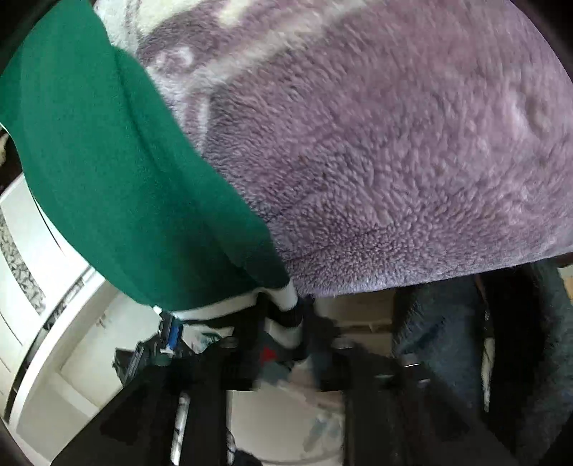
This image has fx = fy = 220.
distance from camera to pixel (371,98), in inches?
3.1

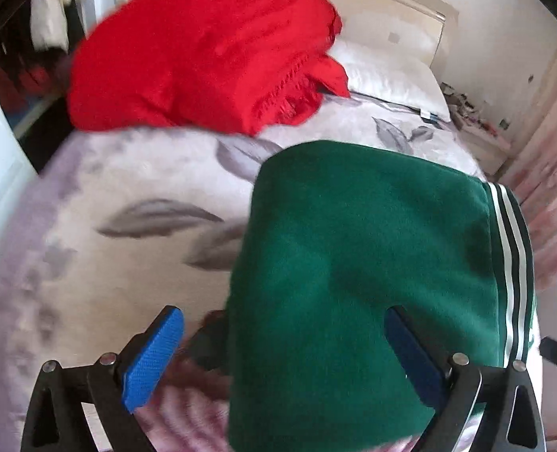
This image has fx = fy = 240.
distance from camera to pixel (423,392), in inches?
2.3

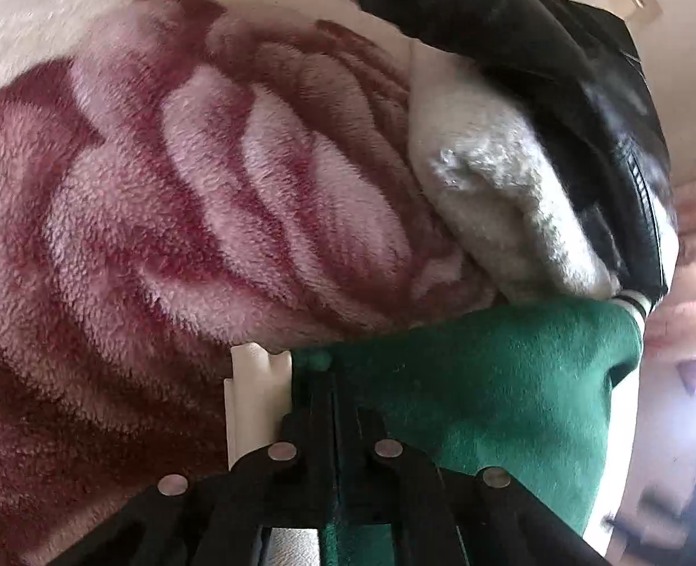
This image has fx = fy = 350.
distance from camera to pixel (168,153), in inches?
5.3

